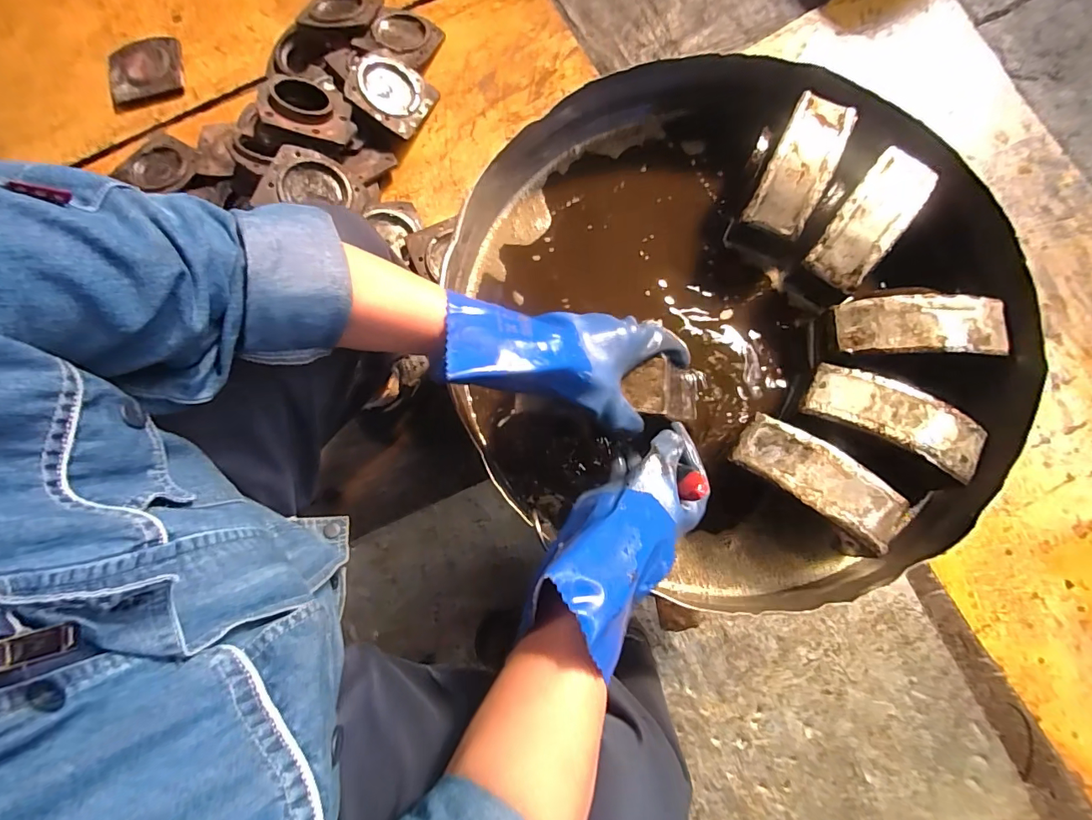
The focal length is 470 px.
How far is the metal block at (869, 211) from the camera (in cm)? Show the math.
Edges: (920, 161), (823, 281)
Real size: about 16.4 cm
Apparent size = sqrt((920 - 823)^2 + (281 - 161)^2) = 154 px
Depth = focal length * real size / apparent size = 470 * 16.4 / 154 = 50.1 cm
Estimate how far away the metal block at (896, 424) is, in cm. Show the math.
Edges: (812, 380), (981, 454)
Real size: about 18.2 cm
Apparent size = sqrt((981 - 812)^2 + (454 - 380)^2) = 184 px
Depth = focal length * real size / apparent size = 470 * 18.2 / 184 = 46.5 cm
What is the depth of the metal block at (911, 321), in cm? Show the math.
Edges: (834, 322), (1006, 325)
Real size: about 17.4 cm
Apparent size = sqrt((1006 - 834)^2 + (325 - 322)^2) = 172 px
Depth = focal length * real size / apparent size = 470 * 17.4 / 172 = 47.5 cm
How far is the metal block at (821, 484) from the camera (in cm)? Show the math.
Edges: (745, 428), (899, 532)
Real size: about 18.1 cm
Apparent size = sqrt((899 - 745)^2 + (532 - 428)^2) = 186 px
Depth = focal length * real size / apparent size = 470 * 18.1 / 186 = 45.7 cm
